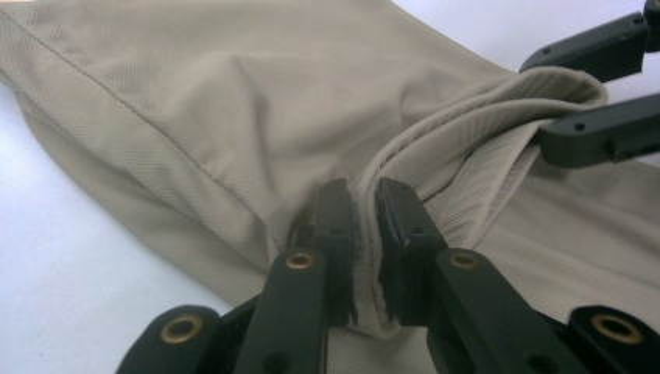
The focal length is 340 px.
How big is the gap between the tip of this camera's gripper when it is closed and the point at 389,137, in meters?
0.04

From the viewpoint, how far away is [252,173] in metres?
0.10

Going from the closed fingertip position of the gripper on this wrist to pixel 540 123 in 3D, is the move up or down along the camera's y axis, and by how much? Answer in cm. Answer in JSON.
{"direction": "up", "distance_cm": 2.6}

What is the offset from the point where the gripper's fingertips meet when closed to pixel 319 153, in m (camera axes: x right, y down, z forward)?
(-0.013, -0.020, 0.010)

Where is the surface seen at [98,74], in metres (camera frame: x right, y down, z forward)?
(-0.085, -0.041, 0.122)

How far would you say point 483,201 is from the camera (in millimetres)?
98

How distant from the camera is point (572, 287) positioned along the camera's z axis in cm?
11.7

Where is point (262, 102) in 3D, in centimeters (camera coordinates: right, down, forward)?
(-2.7, -3.4, 13.3)

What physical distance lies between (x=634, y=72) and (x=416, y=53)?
0.310 feet

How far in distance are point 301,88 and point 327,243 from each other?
95 mm

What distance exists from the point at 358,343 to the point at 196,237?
2.25 inches

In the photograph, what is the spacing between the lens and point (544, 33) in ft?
0.73

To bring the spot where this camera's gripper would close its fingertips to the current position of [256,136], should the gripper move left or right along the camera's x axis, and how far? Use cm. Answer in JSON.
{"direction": "left", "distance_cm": 3.5}

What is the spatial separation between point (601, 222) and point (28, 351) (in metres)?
0.21

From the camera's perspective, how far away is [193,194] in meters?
0.10

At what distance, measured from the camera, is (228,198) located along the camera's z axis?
0.325ft

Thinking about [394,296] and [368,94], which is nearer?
[394,296]

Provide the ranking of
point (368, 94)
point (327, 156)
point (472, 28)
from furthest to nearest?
point (472, 28) → point (368, 94) → point (327, 156)

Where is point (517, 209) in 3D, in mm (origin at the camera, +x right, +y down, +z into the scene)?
(78, 9, 140)

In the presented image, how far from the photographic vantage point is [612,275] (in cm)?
12.3

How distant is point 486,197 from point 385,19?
13.4cm

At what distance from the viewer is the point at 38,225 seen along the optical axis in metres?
0.12

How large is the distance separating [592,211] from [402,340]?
4.18 inches

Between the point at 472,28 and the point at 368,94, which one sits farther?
the point at 472,28

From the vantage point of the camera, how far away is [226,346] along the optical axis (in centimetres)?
6.1

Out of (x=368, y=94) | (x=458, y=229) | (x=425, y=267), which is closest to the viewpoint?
(x=425, y=267)
